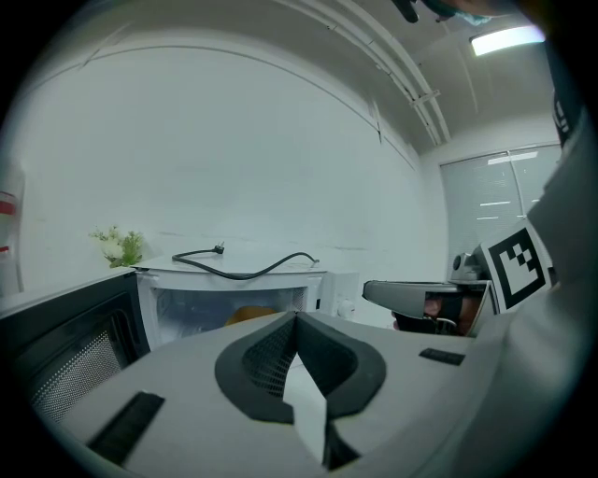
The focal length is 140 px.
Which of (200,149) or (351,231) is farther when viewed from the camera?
(351,231)

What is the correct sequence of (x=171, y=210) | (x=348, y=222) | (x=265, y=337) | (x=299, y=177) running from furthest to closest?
(x=348, y=222) > (x=299, y=177) > (x=171, y=210) > (x=265, y=337)

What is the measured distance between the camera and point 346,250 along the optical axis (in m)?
0.798

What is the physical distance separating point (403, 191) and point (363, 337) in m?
1.750

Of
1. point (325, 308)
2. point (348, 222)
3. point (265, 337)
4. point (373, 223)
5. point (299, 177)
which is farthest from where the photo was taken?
point (373, 223)

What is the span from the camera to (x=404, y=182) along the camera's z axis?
133.8 cm

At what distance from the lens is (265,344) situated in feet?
0.223

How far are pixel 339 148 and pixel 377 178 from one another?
44.8 centimetres

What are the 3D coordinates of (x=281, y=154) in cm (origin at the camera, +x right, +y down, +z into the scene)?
(-8.5, -41.3, 62.3)

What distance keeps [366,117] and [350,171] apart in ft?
2.829

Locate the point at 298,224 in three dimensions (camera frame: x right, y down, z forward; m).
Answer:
(-0.004, -0.068, 0.651)

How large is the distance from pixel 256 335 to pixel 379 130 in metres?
1.865

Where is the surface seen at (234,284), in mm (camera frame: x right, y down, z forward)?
(-115, 81, 233)

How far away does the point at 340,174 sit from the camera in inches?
31.86

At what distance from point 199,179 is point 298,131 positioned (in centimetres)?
57.7

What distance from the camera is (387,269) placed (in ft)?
3.430

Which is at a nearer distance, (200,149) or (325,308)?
(325,308)

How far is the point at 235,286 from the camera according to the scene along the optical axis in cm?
23.4

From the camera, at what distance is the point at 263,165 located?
57.9 centimetres

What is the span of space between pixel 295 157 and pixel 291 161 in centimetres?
4.4

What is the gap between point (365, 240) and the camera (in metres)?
0.898

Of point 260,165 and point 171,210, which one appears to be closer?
point 171,210

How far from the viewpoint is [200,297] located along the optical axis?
393 mm
